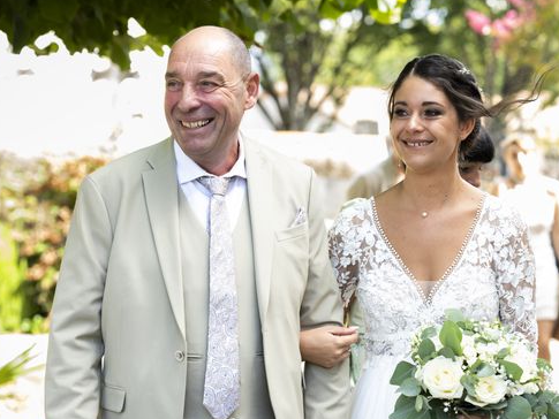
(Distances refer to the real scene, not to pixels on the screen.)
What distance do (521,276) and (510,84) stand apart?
879 inches

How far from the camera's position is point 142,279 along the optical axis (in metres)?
3.55

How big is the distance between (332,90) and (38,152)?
41.1ft

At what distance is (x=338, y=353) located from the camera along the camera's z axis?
148 inches

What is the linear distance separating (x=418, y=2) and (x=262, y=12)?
64.9 ft

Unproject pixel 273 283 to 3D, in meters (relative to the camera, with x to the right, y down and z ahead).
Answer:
(-0.02, 0.22, 3.65)

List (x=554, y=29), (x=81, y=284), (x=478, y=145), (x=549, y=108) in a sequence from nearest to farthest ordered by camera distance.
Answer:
1. (x=81, y=284)
2. (x=478, y=145)
3. (x=554, y=29)
4. (x=549, y=108)

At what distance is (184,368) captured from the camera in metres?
3.51

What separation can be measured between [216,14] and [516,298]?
7.47 ft

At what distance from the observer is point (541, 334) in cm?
814

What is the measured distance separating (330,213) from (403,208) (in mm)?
8041

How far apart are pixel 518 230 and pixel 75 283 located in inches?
60.4

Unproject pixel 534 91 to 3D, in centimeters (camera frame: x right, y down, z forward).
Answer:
(86, -40, 410)

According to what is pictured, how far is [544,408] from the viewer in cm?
376

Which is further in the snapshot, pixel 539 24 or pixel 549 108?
pixel 549 108

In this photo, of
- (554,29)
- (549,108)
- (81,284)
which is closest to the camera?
(81,284)

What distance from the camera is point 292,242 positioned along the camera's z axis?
12.3 feet

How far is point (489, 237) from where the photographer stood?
4.09 metres

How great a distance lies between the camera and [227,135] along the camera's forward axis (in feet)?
12.0

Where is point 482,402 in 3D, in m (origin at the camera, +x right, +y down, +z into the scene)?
(0.61, 0.58, 3.62)

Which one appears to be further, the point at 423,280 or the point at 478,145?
the point at 478,145

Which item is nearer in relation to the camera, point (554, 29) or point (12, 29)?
point (12, 29)

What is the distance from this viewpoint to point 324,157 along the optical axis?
38.8 feet
